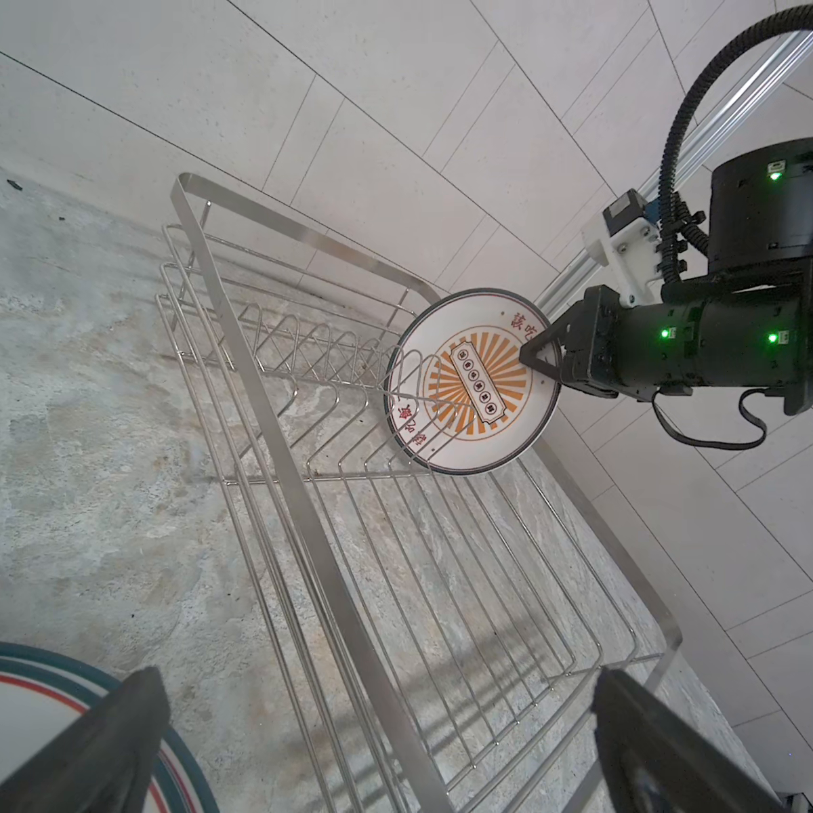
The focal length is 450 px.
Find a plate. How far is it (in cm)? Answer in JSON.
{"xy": [469, 408], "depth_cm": 45.3}
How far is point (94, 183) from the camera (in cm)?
43.9
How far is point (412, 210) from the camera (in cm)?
61.4
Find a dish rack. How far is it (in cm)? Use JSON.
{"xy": [447, 619], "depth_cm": 37.1}
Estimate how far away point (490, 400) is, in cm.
44.5
